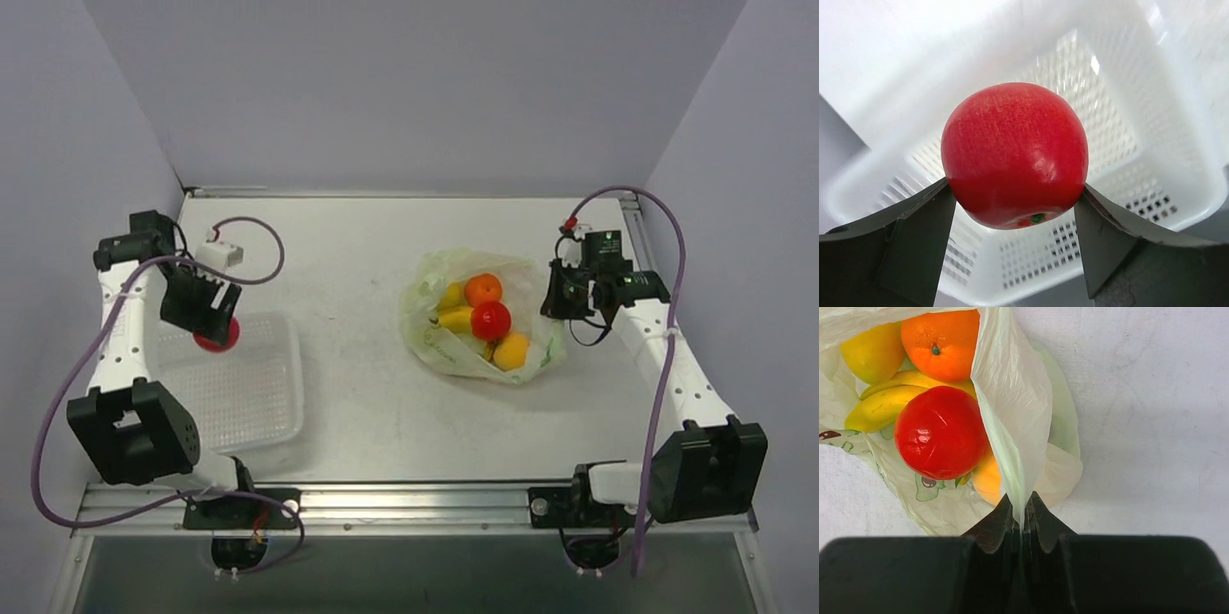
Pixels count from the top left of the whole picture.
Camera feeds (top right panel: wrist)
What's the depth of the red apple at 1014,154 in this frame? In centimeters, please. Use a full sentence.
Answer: The estimated depth of the red apple at 1014,154 from the camera is 10.0 cm.
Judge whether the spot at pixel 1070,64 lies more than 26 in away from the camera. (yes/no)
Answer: no
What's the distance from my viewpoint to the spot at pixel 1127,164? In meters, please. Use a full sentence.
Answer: The z-distance from the camera to the spot at pixel 1127,164 is 0.337 m.
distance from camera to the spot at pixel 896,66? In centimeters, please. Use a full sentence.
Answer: Along the camera's viewing axis, the spot at pixel 896,66 is 27.4 cm out.
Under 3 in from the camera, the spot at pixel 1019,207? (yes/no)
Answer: no
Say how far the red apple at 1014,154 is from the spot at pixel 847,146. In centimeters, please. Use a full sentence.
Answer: The actual distance between the red apple at 1014,154 and the spot at pixel 847,146 is close to 31.3 cm.
